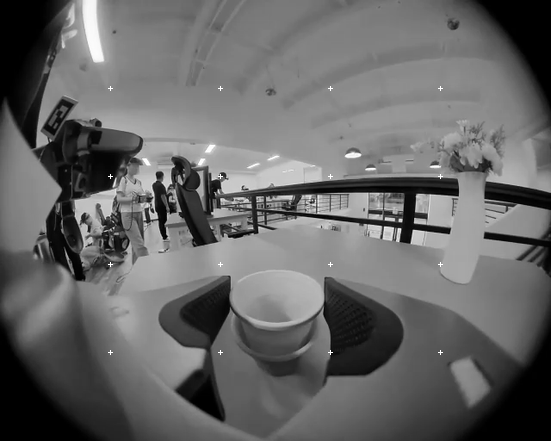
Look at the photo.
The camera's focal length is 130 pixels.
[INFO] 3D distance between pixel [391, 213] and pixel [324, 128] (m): 5.7
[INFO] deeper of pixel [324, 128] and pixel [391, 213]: pixel [391, 213]
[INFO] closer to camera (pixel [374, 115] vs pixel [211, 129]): pixel [211, 129]
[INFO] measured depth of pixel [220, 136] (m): 2.7
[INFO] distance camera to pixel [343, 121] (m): 3.6
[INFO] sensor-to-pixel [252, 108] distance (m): 2.8
